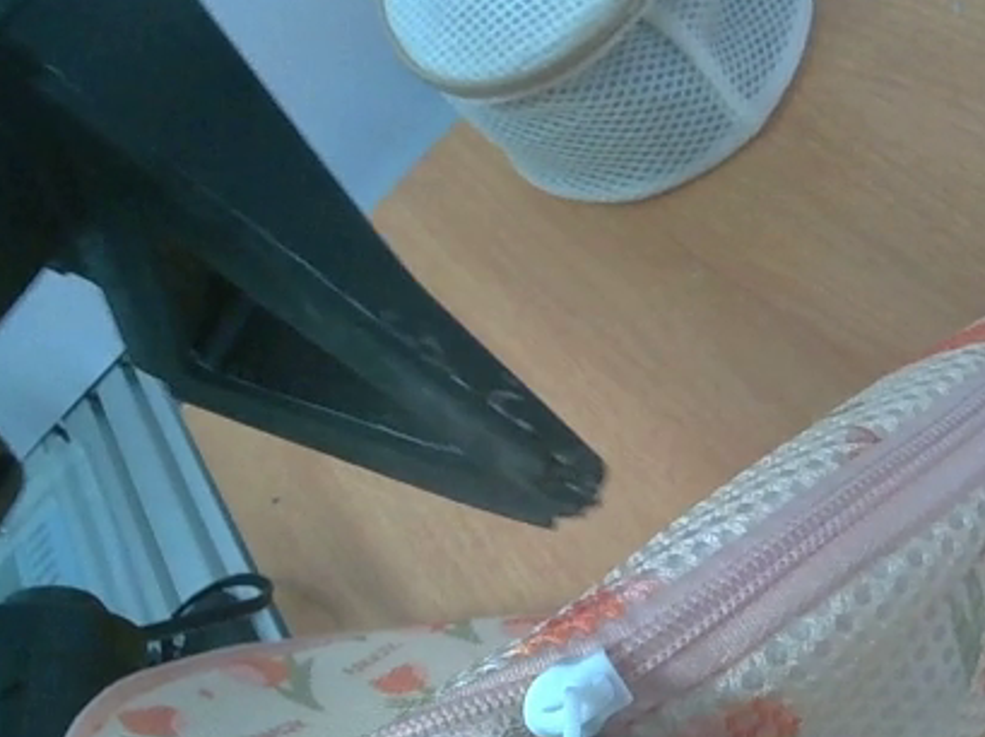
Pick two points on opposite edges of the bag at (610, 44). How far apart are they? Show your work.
True size ≈ 17.8 cm
Endpoints: (396, 44), (803, 44)
Apparent size = 803 − 396 = 407 px
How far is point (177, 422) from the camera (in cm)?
53.8
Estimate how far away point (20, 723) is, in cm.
27.5
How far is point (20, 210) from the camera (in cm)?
10.5
